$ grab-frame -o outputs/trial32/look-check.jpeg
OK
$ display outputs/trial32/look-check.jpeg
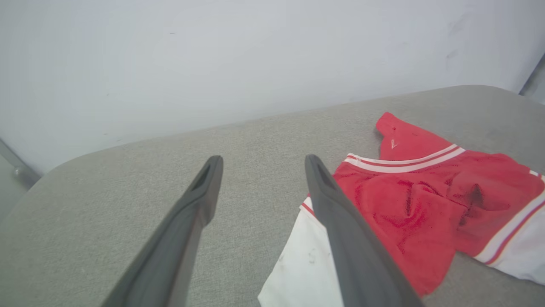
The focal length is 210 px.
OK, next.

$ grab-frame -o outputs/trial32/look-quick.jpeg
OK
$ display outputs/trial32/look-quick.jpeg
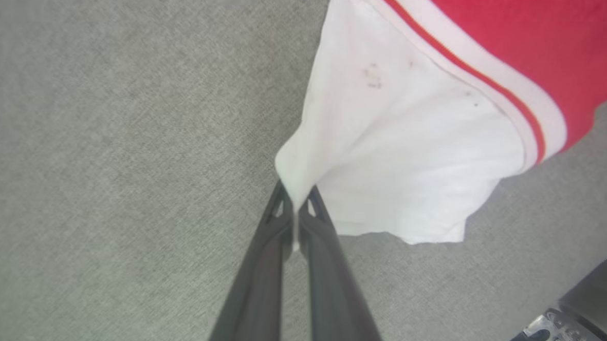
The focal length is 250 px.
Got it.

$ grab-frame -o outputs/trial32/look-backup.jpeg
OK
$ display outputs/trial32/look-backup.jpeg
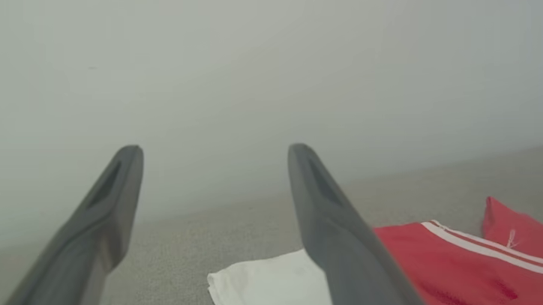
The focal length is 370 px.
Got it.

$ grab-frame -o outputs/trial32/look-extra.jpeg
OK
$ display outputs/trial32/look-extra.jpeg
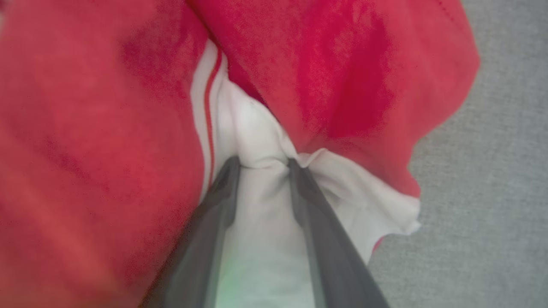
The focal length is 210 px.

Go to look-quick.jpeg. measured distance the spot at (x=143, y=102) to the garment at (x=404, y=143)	140 millimeters
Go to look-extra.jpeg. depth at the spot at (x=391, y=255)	88 millimeters
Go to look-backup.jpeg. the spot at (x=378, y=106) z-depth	645 millimeters
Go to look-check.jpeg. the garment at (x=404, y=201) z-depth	229 millimeters
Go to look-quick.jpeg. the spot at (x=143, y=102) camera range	134 millimeters
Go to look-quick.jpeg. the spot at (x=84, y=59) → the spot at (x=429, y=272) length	231 millimeters
